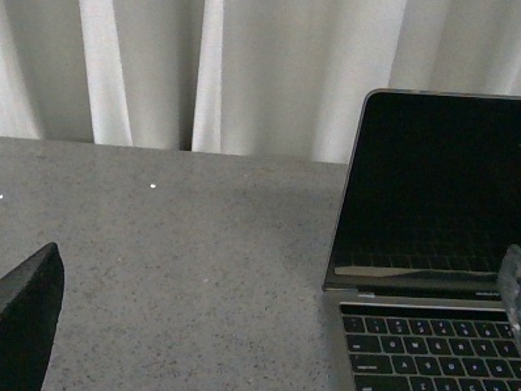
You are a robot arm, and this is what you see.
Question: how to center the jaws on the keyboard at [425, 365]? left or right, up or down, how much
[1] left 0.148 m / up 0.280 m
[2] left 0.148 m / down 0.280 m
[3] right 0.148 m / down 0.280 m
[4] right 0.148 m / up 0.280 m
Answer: 3

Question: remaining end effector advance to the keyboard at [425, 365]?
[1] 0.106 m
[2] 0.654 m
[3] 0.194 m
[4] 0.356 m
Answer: 3

